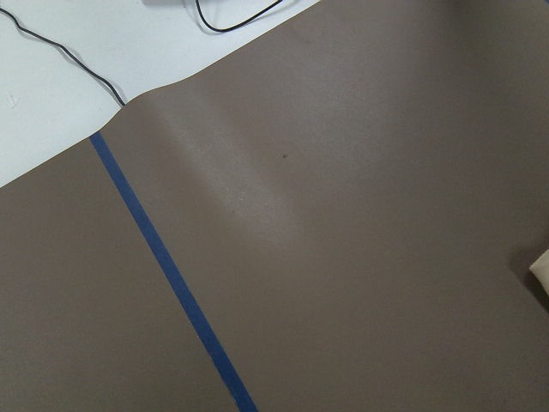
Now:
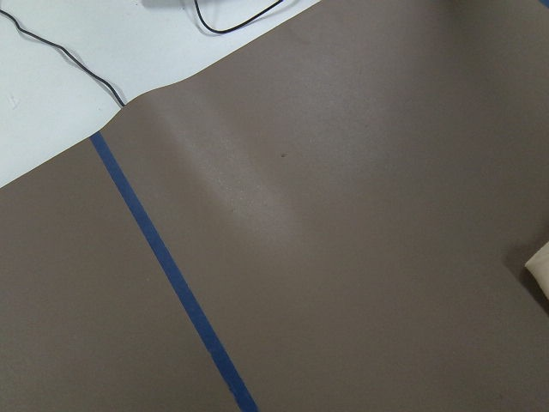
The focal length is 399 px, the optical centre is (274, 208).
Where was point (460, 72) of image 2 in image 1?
[463, 72]
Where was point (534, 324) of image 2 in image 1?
[539, 328]
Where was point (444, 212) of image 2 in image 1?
[448, 214]
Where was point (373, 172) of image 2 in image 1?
[376, 173]
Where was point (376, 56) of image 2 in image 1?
[378, 55]
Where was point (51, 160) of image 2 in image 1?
[50, 160]
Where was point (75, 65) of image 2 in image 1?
[74, 64]
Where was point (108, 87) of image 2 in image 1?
[108, 87]
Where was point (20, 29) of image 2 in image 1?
[19, 28]
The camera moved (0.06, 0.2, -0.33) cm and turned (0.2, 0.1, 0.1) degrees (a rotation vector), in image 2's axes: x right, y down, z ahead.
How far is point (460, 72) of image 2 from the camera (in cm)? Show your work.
In image 1: (463, 72)
Lens distortion: small
Corrected for the turn = (463, 72) rotated by (-0.2, -0.1, -0.1) degrees = (462, 73)
Disparity in x = 462 - 460 = 2 px, too small to triangulate
Depth ≈ 33.2 cm
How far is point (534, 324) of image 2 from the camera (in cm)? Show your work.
In image 1: (539, 328)
Lens distortion: small
Corrected for the turn = (539, 328) rotated by (-0.2, -0.1, -0.1) degrees = (538, 329)
Disparity in y = 329 - 324 = 5 px, too small to triangulate
Depth ≈ 25.6 cm
